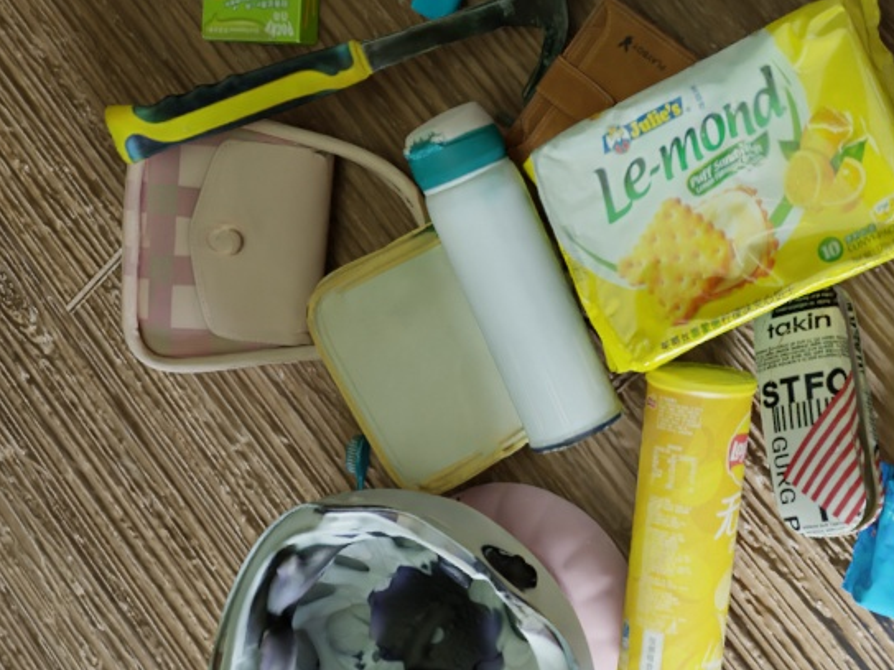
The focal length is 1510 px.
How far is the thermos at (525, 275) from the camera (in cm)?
97.2
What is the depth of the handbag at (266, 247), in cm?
108.5
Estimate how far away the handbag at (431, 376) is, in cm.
102.7
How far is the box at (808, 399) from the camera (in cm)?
92.7
